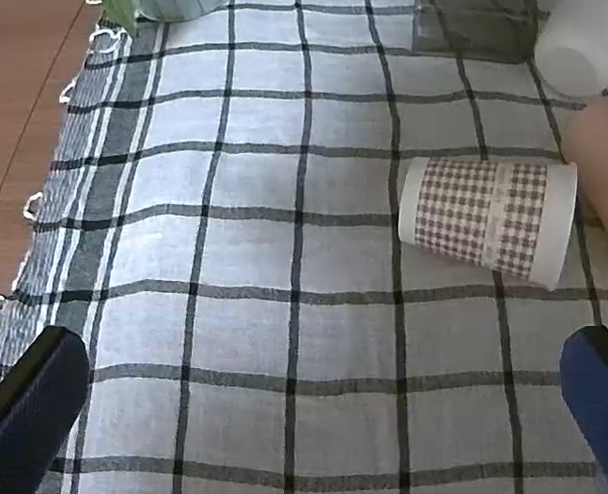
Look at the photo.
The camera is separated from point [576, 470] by 0.271 meters.
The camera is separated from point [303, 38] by 0.446 meters.
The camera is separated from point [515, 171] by 0.296 meters.
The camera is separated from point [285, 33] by 0.450 meters.
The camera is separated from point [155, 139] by 0.402 meters.
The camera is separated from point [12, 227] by 0.380 meters.
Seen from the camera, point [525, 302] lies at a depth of 0.323 meters.
